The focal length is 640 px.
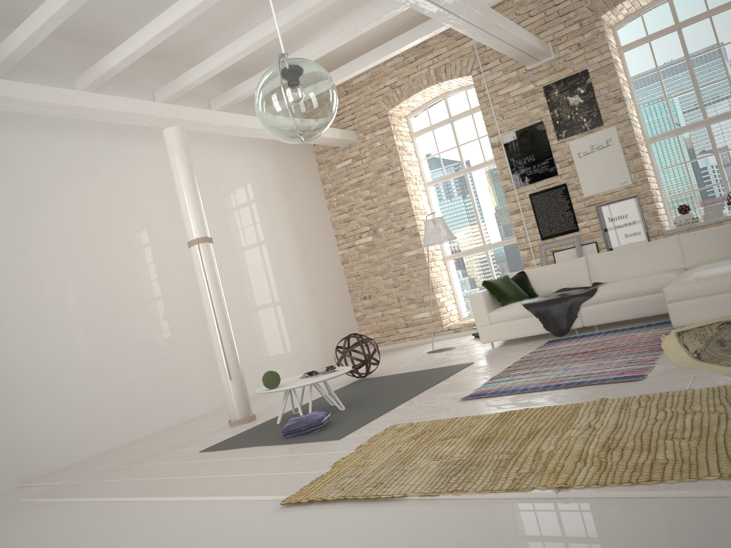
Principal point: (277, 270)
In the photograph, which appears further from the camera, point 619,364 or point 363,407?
point 363,407

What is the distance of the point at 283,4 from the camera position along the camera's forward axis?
808 cm

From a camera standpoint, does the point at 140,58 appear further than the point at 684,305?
Yes

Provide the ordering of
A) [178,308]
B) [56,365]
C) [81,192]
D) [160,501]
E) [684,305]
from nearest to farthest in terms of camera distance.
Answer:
[160,501] → [684,305] → [56,365] → [81,192] → [178,308]

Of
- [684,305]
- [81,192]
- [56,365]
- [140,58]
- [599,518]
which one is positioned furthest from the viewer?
[140,58]

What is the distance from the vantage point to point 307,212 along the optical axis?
1062 cm

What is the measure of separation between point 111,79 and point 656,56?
7174 millimetres

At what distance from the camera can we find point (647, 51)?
28.0 feet

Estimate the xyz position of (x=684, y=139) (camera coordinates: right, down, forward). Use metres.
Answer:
(5.35, -1.73, 8.37)

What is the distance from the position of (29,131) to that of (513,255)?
7133mm

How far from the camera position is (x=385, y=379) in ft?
22.6

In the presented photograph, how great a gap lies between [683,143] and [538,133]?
1797 mm

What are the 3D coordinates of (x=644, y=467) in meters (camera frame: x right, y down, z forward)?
(1.47, 0.79, 2.55)

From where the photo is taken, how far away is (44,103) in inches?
243

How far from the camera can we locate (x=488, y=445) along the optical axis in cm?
341

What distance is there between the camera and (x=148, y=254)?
7.84m

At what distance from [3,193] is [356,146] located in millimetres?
5955

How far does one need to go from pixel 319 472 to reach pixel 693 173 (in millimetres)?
7363

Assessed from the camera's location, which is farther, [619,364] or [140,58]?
[140,58]

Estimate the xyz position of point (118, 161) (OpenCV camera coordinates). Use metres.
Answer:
(-1.96, -1.34, 7.81)

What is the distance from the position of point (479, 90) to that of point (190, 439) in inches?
256

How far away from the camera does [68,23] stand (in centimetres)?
728

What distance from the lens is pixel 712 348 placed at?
425cm
